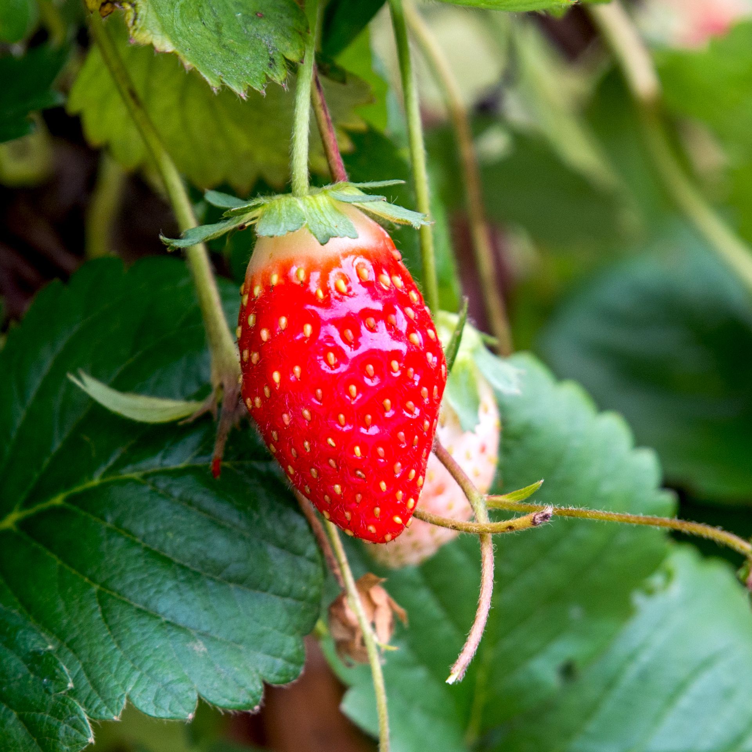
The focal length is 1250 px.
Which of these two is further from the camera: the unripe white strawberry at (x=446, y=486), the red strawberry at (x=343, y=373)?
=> It's the unripe white strawberry.
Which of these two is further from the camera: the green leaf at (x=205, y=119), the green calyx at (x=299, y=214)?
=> It's the green leaf.
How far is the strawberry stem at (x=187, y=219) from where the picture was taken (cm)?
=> Depth: 15.7cm.
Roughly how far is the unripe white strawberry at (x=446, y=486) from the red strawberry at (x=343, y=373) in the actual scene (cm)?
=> Close to 2.9cm.
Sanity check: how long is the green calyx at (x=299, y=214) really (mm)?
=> Best guess, 29mm.
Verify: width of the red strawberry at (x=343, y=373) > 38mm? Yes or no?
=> No.
